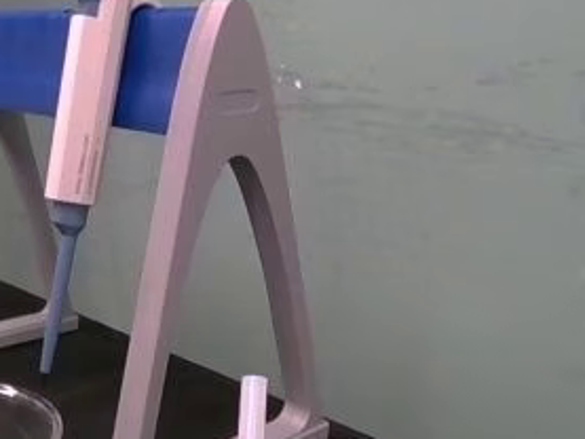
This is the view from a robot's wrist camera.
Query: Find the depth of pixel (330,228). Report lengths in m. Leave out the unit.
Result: 0.884
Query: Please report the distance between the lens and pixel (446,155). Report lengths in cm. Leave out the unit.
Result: 77.9
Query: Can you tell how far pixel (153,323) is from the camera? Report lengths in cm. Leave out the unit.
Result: 41.6
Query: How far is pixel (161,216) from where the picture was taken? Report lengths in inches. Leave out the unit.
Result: 16.6
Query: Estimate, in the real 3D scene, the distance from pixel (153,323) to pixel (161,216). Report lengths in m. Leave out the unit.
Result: 0.055
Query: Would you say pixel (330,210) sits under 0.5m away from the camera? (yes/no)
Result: no
